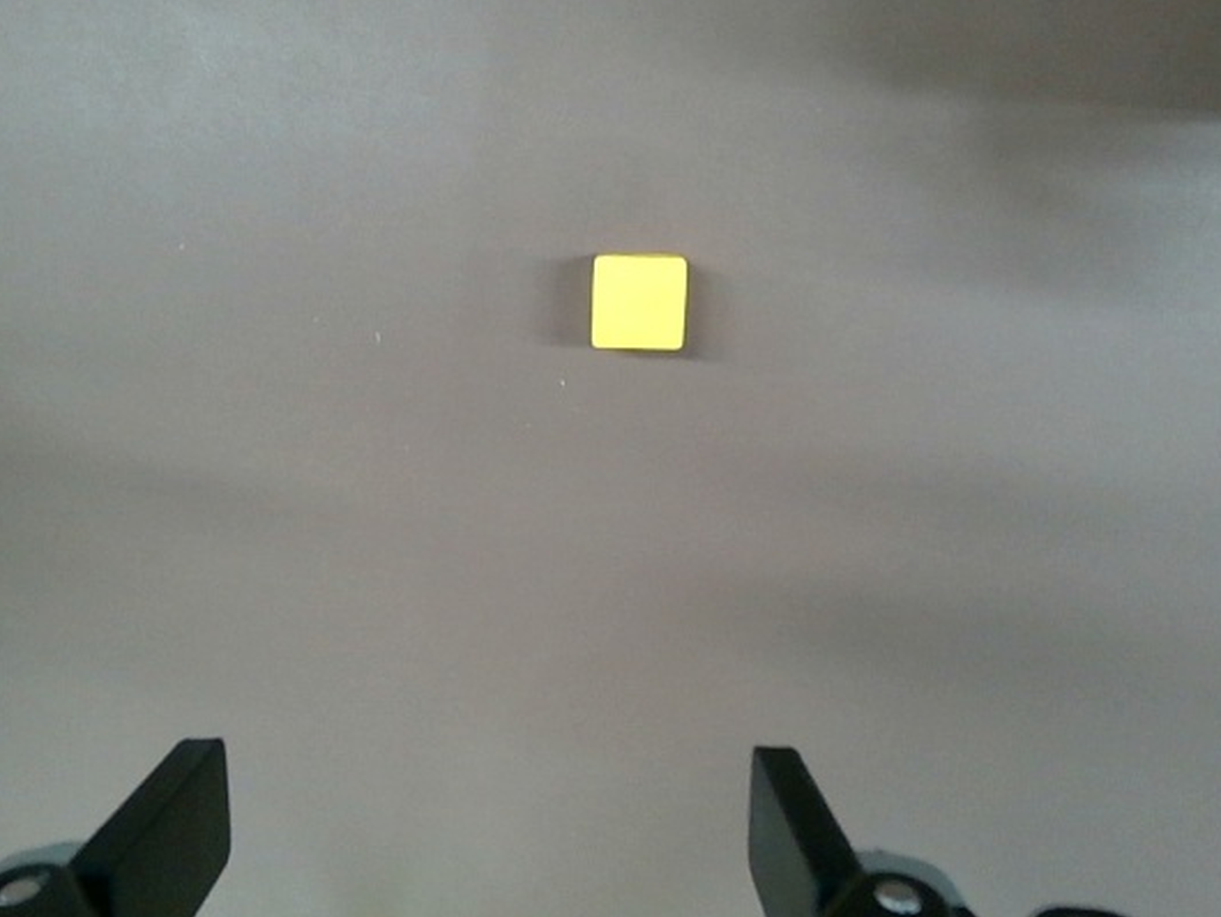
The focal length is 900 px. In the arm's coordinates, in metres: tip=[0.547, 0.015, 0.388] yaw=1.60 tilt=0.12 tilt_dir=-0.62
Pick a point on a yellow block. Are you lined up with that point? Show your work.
Yellow block: pixel (639, 291)
Where the gripper would land: (579, 404)
Offset right in the picture ≈ 0.034 m
Offset up in the picture ≈ 0.071 m
Picture right, in the arm's axes = (cos(yaw), sin(yaw)) = (cos(1.60), sin(1.60)) = (-0.029, 1.000)
Picture up, in the arm's axes = (-sin(yaw), cos(yaw)) = (-1.000, -0.029)
Move = offset right · picture right + offset up · picture up = 0.034 · (-0.029, 1.000) + 0.071 · (-1.000, -0.029) = (-0.072, 0.032) m
New position = tip + move = (0.547, 0.015) + (-0.072, 0.032) = (0.475, 0.047) m
Length of the move = √((-0.072)² + 0.032²) = 0.079 m
Lined up (within 0.02 m)? 0.079 ≥ 0.02, so no
